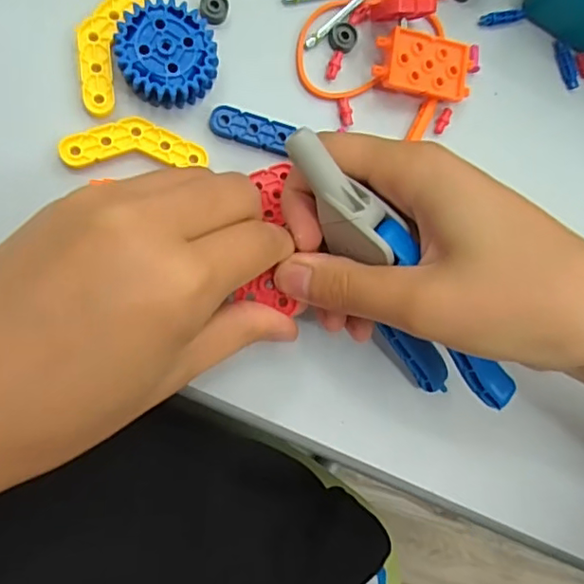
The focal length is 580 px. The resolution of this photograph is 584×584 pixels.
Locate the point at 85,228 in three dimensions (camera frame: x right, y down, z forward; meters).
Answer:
(-0.054, -0.017, 0.152)

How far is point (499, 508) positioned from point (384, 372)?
0.296ft

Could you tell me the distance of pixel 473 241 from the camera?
0.183 metres

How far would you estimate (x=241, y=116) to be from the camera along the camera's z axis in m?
0.250

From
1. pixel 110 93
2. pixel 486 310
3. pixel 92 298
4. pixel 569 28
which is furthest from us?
pixel 569 28

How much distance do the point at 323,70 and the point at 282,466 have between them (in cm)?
23.1

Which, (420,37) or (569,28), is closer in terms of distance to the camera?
(420,37)

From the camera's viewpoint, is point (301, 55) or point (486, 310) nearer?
point (486, 310)

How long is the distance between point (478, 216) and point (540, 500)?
173mm

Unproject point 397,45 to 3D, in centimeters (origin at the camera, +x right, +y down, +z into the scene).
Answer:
(4.7, -10.9, 25.7)

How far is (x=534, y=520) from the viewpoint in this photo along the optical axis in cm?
28.4

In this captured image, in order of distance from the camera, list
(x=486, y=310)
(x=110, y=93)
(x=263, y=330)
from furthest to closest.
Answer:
(x=110, y=93)
(x=263, y=330)
(x=486, y=310)

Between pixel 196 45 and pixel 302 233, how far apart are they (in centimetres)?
9.0

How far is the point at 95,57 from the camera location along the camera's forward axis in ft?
0.774

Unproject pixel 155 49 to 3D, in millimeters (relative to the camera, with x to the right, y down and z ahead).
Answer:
(-54, -97, 231)

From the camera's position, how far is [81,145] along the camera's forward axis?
9.18 inches

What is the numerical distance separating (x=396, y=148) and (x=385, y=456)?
0.139 m

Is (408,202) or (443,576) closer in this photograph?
(408,202)

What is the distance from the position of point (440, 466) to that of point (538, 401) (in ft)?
0.193

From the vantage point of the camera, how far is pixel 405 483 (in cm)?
26.6

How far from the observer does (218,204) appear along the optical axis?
17.6 centimetres

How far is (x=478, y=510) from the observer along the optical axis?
275 mm

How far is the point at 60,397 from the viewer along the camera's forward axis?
5.98 inches
